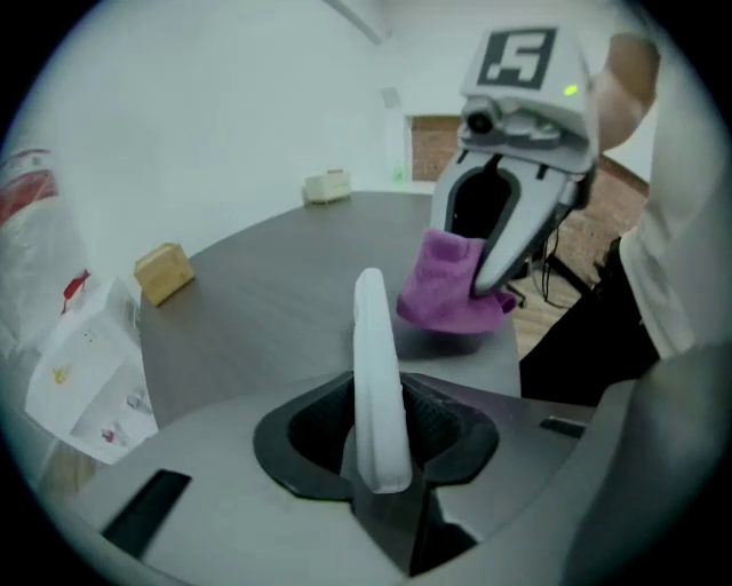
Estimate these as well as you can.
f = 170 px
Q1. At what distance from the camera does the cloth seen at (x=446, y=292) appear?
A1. 10 cm

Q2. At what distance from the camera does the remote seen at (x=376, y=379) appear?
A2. 8 cm

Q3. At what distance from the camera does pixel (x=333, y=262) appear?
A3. 28 cm

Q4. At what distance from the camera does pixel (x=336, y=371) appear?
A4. 14 cm

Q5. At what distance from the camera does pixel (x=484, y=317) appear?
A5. 11 cm

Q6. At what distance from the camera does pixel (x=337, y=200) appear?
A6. 78 cm

